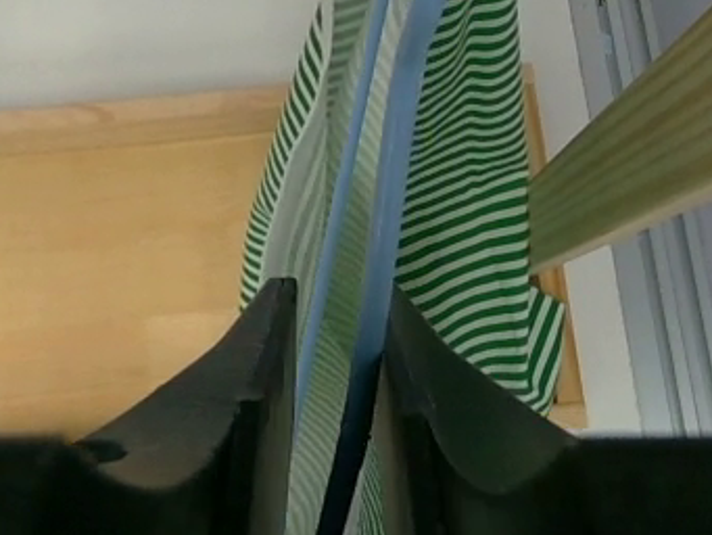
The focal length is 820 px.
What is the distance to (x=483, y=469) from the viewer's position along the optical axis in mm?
68

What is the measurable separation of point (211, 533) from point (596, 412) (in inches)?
20.33

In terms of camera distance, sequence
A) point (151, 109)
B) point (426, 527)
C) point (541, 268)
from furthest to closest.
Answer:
point (151, 109) → point (541, 268) → point (426, 527)

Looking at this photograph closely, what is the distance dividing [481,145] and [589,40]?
48.6 cm

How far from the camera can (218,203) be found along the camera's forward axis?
571mm

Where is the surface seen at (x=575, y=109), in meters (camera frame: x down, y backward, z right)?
(-0.115, -0.590, 0.160)

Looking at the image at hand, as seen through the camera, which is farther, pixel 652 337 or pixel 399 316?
pixel 652 337

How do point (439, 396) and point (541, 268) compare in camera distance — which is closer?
point (439, 396)

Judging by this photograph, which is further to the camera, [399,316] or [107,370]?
[107,370]

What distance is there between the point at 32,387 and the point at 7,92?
0.709 ft

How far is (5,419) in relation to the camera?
0.546 metres

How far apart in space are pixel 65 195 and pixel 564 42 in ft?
1.247

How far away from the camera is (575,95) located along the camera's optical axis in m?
0.592

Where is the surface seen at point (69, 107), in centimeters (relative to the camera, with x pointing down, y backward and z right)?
(-10.6, -53.4, -19.1)

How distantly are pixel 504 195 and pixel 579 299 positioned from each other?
0.409 meters

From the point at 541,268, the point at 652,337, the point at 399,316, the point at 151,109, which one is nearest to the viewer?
the point at 399,316

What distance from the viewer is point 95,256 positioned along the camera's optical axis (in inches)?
22.21

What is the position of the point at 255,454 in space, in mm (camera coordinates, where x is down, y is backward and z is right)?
(21, -96, -11)

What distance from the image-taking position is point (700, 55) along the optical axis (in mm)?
227

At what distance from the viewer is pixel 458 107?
0.176 meters

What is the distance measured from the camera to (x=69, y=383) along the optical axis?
55.0 centimetres

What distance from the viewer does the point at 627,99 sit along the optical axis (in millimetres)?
287

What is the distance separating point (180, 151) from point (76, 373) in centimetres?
16.7
